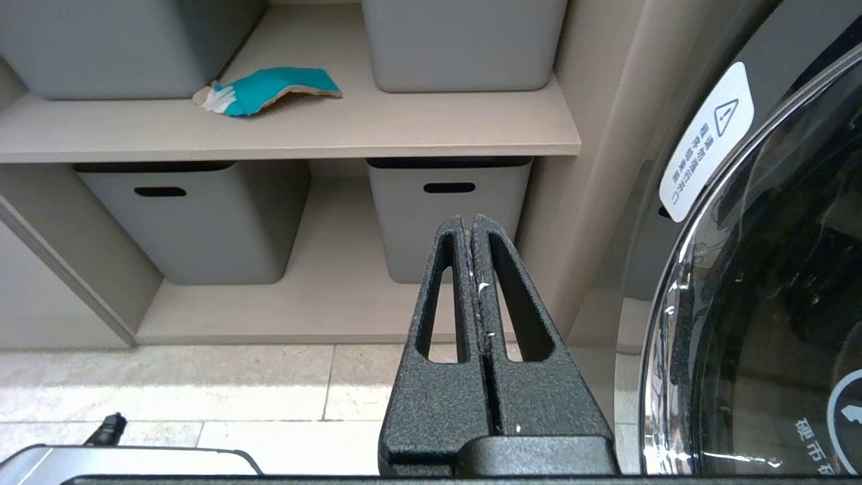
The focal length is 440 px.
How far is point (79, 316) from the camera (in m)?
0.721
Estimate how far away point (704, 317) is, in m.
0.286
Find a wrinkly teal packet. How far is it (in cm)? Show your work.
Location: (266, 89)
Edges: (201, 104), (329, 76)
Size in the image = √((329 − 201)² + (104 − 76)²) = 131 px
Physical size ≈ 17.0 cm
Distance = focal length × physical size ÷ size in the image = 440 × 17.0 ÷ 131 = 57.1 cm
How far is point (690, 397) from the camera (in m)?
0.303
